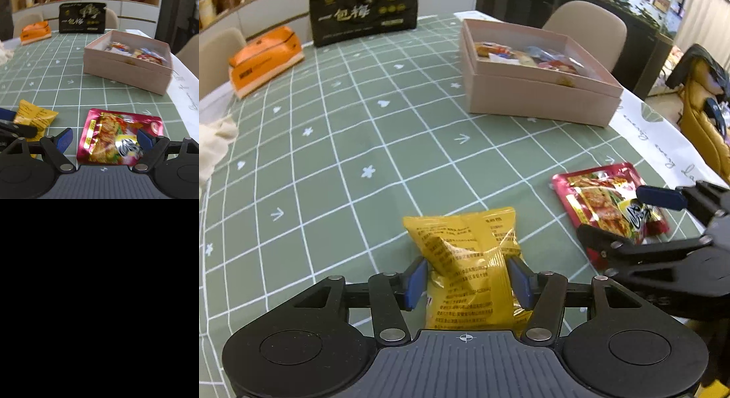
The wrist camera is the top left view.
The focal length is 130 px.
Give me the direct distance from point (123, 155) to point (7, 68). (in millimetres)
439 millimetres

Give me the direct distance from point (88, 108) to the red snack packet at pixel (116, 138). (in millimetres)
85 millimetres

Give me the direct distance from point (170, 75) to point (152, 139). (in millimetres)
183 millimetres

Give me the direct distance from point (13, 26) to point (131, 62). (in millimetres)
1575 millimetres

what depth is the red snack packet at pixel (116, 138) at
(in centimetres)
17.1 centimetres

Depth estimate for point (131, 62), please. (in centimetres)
24.3 centimetres

